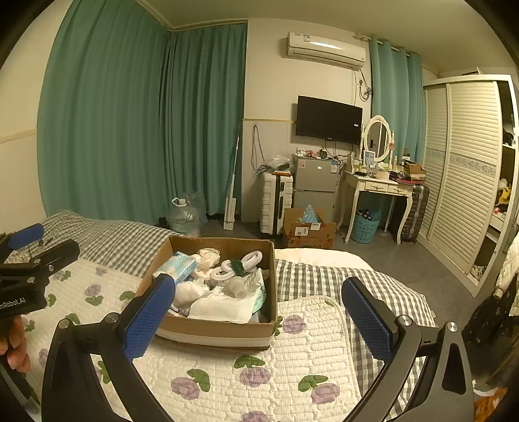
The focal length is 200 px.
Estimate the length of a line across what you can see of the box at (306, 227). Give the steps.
Actual span ≈ 44.2 cm
Edges: (283, 227), (335, 229)
Apparent span = √((335 − 283)² + (229 − 227)²) = 52 px
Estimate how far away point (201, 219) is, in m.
2.132
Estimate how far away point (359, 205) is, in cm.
201.9
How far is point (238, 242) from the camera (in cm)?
39.3
